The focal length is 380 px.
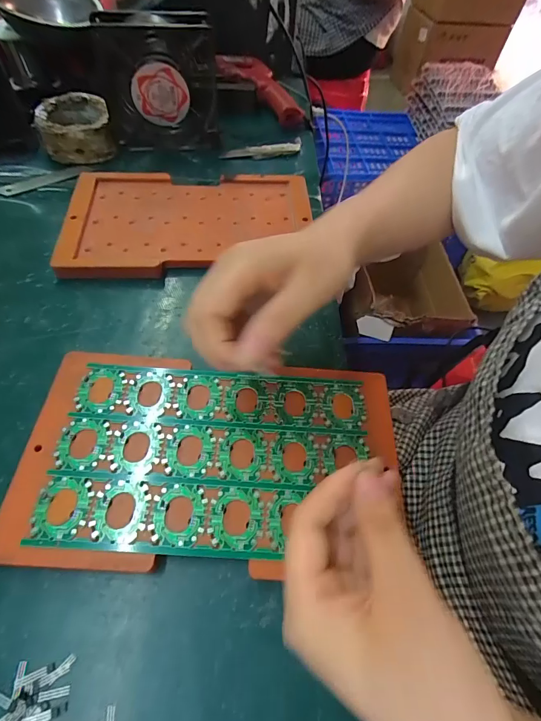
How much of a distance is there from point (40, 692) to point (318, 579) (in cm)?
15.8

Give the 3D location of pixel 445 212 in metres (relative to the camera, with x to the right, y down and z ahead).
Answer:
(0.149, -0.126, 0.323)

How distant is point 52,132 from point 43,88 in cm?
17.8

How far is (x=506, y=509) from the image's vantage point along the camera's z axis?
182 millimetres

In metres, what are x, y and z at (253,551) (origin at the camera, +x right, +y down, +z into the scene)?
(-0.010, 0.110, 0.218)

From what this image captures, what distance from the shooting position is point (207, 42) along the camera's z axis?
0.39 m

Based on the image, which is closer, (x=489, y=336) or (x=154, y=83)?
(x=154, y=83)

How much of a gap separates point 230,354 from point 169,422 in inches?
3.44

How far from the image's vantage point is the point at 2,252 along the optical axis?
35.7cm

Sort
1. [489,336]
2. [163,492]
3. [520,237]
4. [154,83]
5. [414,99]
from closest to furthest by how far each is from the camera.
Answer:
[163,492] < [520,237] < [154,83] < [489,336] < [414,99]

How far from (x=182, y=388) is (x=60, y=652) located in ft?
0.52

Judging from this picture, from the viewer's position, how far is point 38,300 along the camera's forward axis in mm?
326

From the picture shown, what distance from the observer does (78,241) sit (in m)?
0.35

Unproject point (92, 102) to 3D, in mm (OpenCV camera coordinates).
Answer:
(-207, -301, 442)

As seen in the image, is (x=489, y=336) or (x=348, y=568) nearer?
(x=348, y=568)

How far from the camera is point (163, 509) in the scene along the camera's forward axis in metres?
0.23

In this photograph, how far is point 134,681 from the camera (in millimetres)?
196

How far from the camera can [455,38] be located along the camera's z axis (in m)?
2.01

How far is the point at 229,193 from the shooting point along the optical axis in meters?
0.40

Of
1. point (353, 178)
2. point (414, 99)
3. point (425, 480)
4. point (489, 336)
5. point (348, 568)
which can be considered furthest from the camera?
point (414, 99)

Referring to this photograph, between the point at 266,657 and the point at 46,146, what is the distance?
1.671 ft

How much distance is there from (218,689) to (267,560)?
0.213 feet

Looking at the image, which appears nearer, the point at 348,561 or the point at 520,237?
the point at 348,561
